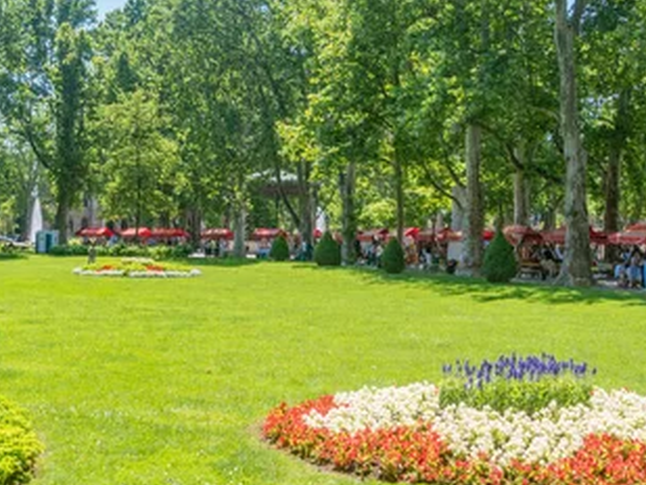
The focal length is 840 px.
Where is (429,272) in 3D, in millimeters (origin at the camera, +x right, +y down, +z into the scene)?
(4657, 1301, 36863)

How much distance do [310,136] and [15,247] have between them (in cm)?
3679

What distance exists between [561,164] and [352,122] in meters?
9.76

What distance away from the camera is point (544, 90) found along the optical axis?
105 ft

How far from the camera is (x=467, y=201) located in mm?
34966

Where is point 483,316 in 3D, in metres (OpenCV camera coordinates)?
(3.51, 1.61, 18.48)

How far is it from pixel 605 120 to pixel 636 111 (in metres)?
1.25

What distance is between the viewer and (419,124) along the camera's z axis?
96.7 ft

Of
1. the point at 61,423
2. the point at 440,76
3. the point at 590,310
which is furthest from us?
the point at 440,76

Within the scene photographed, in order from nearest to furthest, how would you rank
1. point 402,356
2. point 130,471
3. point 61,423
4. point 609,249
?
point 130,471 → point 61,423 → point 402,356 → point 609,249

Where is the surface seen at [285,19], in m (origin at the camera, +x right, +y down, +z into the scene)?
(-2.03, -12.00, 44.60)

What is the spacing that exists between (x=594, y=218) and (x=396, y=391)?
58171mm

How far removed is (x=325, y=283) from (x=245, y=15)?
77.7 feet

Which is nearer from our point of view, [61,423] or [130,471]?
[130,471]

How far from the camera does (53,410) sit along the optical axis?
859 centimetres

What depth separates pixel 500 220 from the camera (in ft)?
176

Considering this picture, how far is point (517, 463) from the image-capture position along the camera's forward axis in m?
6.58

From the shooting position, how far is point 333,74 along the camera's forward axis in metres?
36.5

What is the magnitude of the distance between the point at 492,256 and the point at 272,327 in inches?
576

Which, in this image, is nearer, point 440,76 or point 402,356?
point 402,356

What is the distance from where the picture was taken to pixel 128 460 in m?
6.80

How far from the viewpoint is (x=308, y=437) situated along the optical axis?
23.8 ft

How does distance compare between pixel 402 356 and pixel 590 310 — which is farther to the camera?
pixel 590 310
